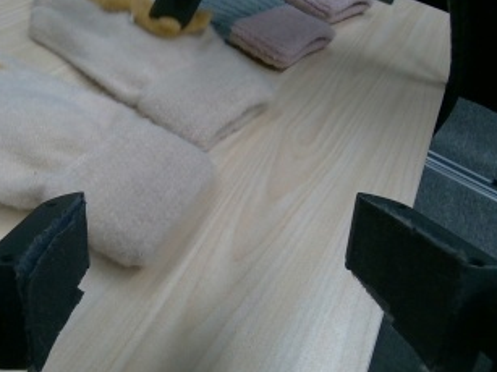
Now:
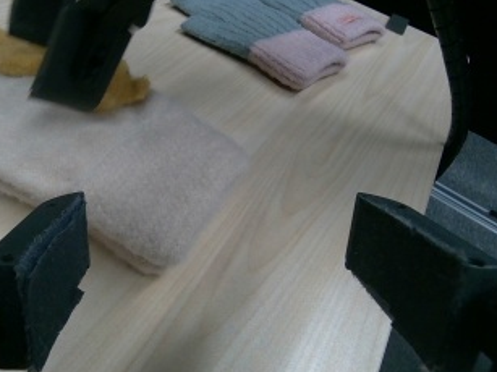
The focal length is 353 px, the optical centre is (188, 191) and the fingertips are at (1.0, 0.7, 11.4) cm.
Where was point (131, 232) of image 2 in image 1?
[106, 226]
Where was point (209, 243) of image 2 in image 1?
[192, 233]
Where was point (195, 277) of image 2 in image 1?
[177, 269]
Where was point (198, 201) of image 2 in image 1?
[174, 198]
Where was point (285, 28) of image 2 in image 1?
[267, 4]
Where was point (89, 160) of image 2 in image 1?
[67, 163]
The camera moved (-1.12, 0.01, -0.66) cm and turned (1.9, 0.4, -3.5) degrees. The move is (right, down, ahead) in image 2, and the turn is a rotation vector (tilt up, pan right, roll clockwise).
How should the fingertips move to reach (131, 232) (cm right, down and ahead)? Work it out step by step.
In image 1: (106, 226)
Lens distortion: small
Corrected for the turn = (106, 226) rotated by (-1.9, -0.4, 3.5) degrees = (101, 233)
Shift in x = 101 - 131 = -30 px
Pixels from centre = 101 - 188 = -87 px
Depth = (focal length * move right - pixels from centre * move ahead) / shift = (353 * (-1.12) - (-87) * (-0.66)) / (-30) = (-395.36 - 57.42) / (-30) = -452.78 / (-30) = 15.1 cm
Right of the camera = (x - centre x) * depth / focal length = (131 - 188) * 15.1 / 353 = -2.4 cm
Down from the camera = (y - centre y) * depth / focal length = (232 - 191) * 15.1 / 353 = 1.8 cm
Offset = (right, down, depth) - fingertips = (-2.4, 1.8, 15.1) - (1.0, 0.7, 11.4) = (-3.4, 1.1, 3.7) cm
Would closing now pinch that exact spot? no
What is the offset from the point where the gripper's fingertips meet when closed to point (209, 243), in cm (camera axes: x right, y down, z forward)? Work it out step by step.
In image 1: (192, 233)
Lens distortion: small
Corrected for the turn = (192, 233) rotated by (-1.9, -0.4, 3.5) degrees = (187, 245)
Shift in x = 187 - 209 = -22 px
Pixels from centre = 187 - 188 = -1 px
Depth = (focal length * move right - pixels from centre * move ahead) / shift = (353 * (-1.12) - (-1) * (-0.66)) / (-22) = (-395.36 - 0.66) / (-22) = -396.02 / (-22) = 18.0 cm
Right of the camera = (x - centre x) * depth / focal length = (209 - 188) * 18.0 / 353 = 1.1 cm
Down from the camera = (y - centre y) * depth / focal length = (243 - 191) * 18.0 / 353 = 2.7 cm
Offset = (right, down, depth) - fingertips = (1.1, 2.7, 18.0) - (1.0, 0.7, 11.4) = (0.1, 2.0, 6.6) cm
Would closing now pinch that exact spot? no
